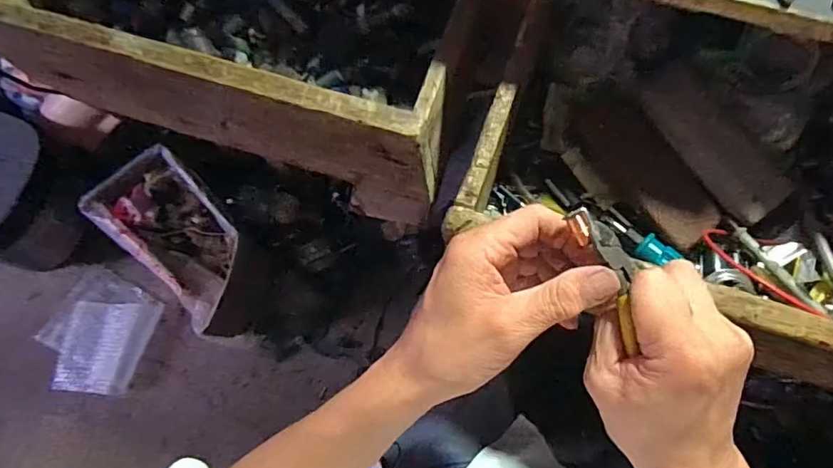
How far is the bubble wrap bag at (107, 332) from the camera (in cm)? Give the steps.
Endpoints: (113, 272), (60, 391)
Actual size ≈ 26.8 cm
Apparent size = √((113 - 60)² + (391 - 272)²) = 130 px
Focal length ≈ 530 px
Depth = focal length · actual size / apparent size = 530 · 26.8 / 130 = 109.3 cm
